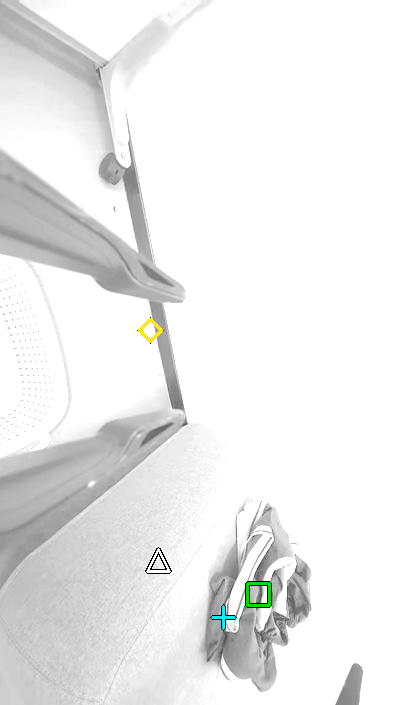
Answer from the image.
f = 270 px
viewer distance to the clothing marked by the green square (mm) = 422
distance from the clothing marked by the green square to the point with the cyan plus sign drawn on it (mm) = 67
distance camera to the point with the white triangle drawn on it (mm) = 405
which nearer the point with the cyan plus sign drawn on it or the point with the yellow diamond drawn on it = point with the cyan plus sign drawn on it
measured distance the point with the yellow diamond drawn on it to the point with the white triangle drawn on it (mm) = 553
